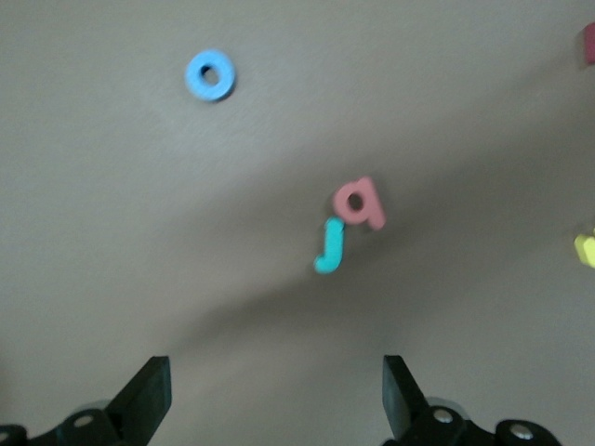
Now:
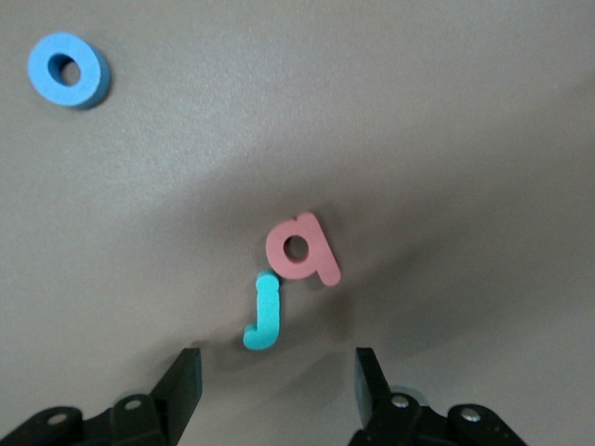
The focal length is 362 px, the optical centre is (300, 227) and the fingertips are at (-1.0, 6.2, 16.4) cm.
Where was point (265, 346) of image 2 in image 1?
[330, 270]
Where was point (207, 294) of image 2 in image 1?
[288, 235]
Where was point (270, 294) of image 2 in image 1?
[335, 233]
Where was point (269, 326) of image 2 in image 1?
[333, 256]
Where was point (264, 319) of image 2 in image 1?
[330, 250]
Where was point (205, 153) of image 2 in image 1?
[295, 134]
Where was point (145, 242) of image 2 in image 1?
[248, 196]
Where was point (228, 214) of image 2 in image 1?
[308, 177]
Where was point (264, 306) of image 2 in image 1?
[331, 241]
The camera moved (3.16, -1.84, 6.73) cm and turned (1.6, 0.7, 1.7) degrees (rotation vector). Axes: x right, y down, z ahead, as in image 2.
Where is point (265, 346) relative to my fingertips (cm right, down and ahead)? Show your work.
Same point in image 1: (330, 270)
Lens distortion: small
Without the rotation = (330, 270) rotated by (-1.6, -0.7, -1.7) degrees = (327, 279)
Shift in y = 279 - 346 = -67 px
Pixels from centre = 279 - 227 = 52 px
Depth = (focal length × move down - pixels from centre × move ahead) / shift = (362 × (-1.84) - 52 × 6.73) / (-67) = (-666.08 - 349.96) / (-67) = -1016.04 / (-67) = 15.2 cm
Right of the camera = (x - centre x) × depth / focal length = (265 - 300) × 15.2 / 362 = -1.5 cm
Down from the camera = (y - centre y) × depth / focal length = (346 - 227) × 15.2 / 362 = 5.0 cm
Offset = (right, down, depth) - fingertips = (-1.5, 5.0, 15.2) - (-1.0, 6.2, 16.4) = (-0.5, -1.2, -1.2) cm
Between the fingers? maybe
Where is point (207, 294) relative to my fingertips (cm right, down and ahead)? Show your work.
Same point in image 1: (288, 235)
Lens distortion: small
Without the rotation = (288, 235) rotated by (-1.6, -0.7, -1.7) degrees = (284, 246)
Shift in x = 284 - 207 = 77 px
Pixels from centre = 284 - 300 = -16 px
Depth = (focal length × move right - pixels from centre × move ahead) / shift = (362 × 3.16 - (-16) × 6.73) / 77 = (1143.92 - (-107.68)) / 77 = 1251.6 / 77 = 16.3 cm
Right of the camera = (x - centre x) × depth / focal length = (207 - 300) × 16.3 / 362 = -4.2 cm
Down from the camera = (y - centre y) × depth / focal length = (294 - 227) × 16.3 / 362 = 3.0 cm
Offset = (right, down, depth) - fingertips = (-4.2, 3.0, 16.3) - (-1.0, 6.2, 16.4) = (-3.2, -3.2, -0.1) cm
Between the fingers? no
